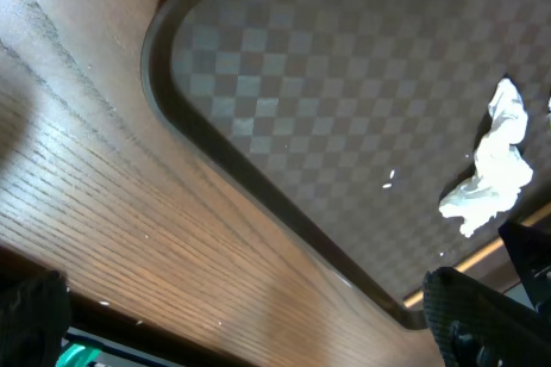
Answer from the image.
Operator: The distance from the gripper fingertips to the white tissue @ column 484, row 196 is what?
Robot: roughly 0.267 meters
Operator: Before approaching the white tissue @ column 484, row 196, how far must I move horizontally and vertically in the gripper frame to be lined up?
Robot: right: 0.183 meters, down: 0.084 meters
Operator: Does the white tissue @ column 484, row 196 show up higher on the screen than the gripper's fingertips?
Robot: yes
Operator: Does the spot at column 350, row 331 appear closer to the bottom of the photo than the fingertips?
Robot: yes
